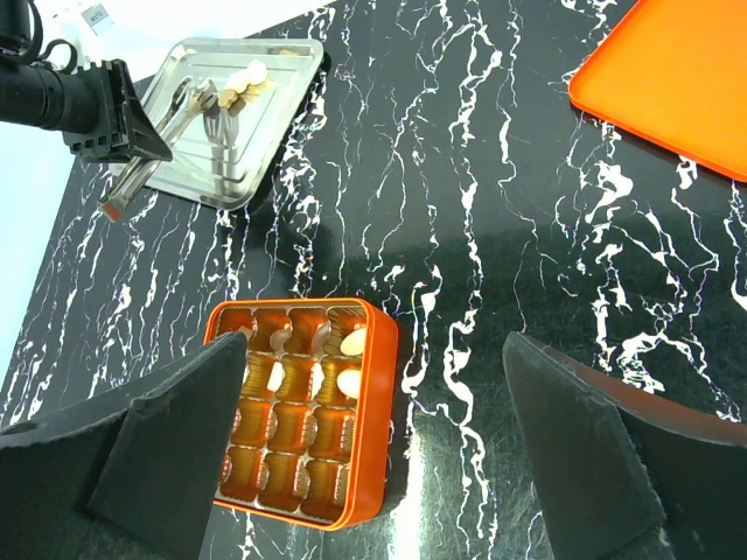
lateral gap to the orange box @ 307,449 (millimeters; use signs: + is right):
-60
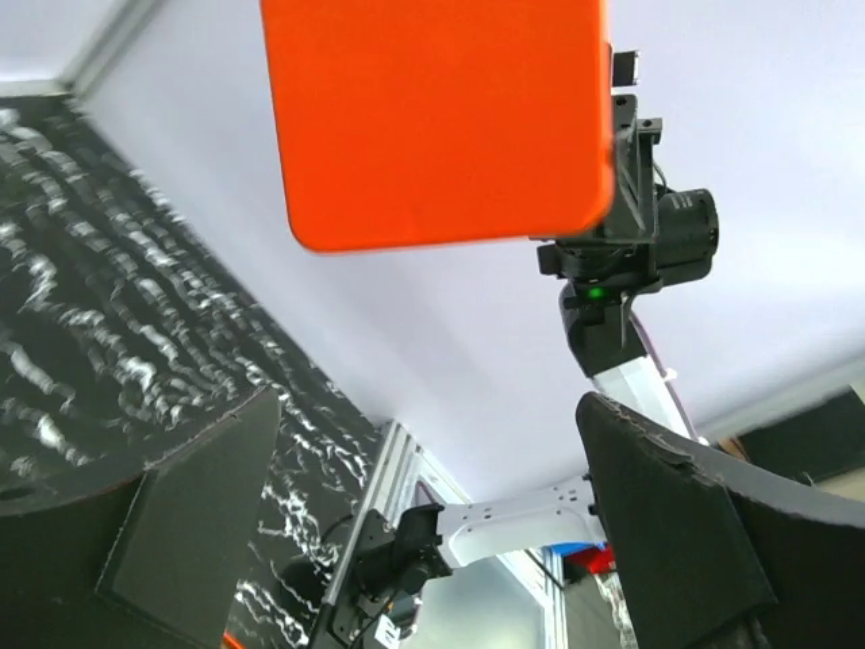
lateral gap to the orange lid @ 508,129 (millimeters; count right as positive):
+39
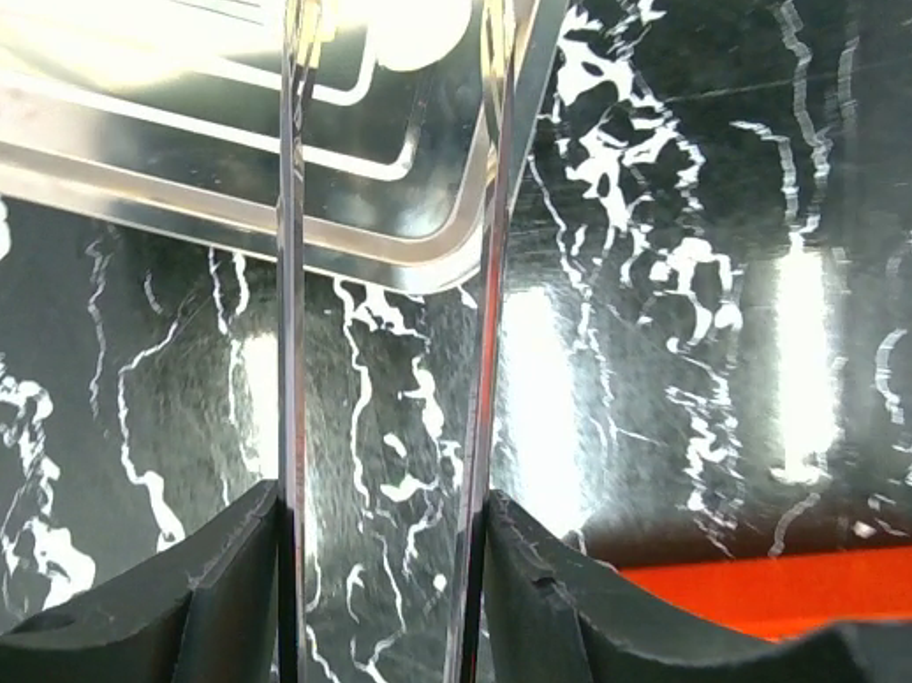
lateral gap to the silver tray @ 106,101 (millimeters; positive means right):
-111
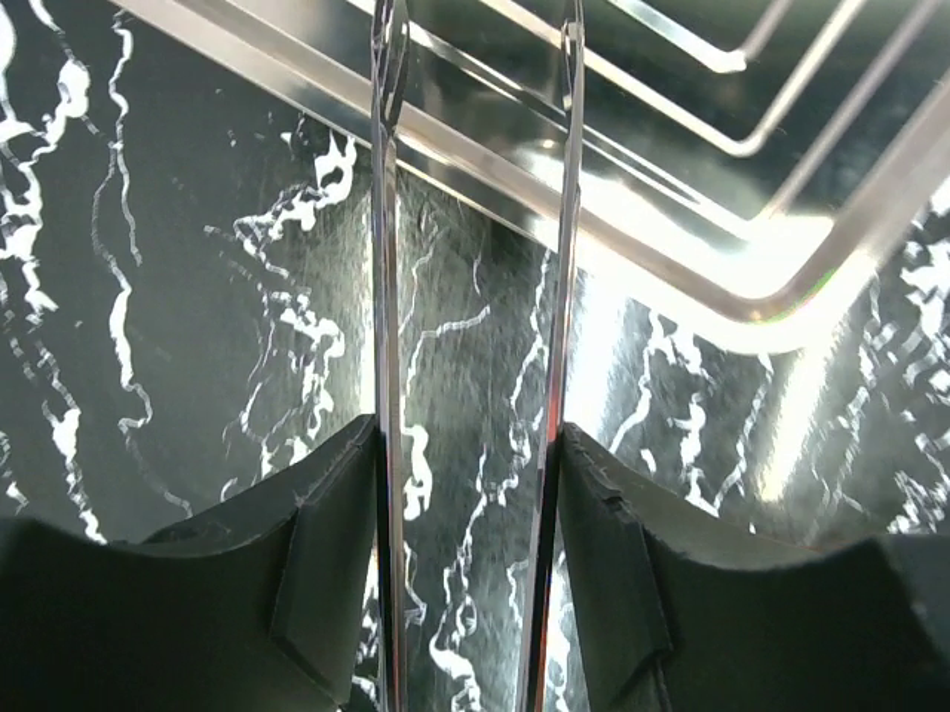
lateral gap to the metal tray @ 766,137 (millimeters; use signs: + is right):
+110
